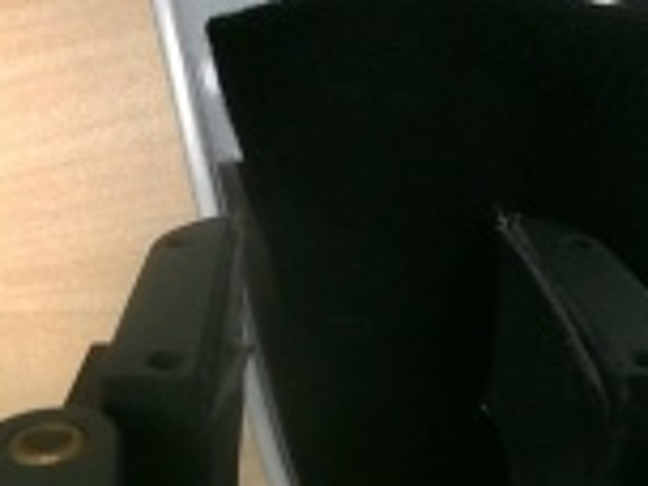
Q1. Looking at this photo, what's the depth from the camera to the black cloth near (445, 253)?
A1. approximately 10.2 centimeters

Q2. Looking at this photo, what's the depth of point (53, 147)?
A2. approximately 20.5 centimeters

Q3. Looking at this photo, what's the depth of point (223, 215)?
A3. approximately 10.7 centimeters

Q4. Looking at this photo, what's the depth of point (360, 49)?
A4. approximately 9.7 centimeters

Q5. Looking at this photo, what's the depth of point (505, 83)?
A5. approximately 10.2 centimeters

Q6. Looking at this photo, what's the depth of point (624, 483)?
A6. approximately 7.6 centimeters

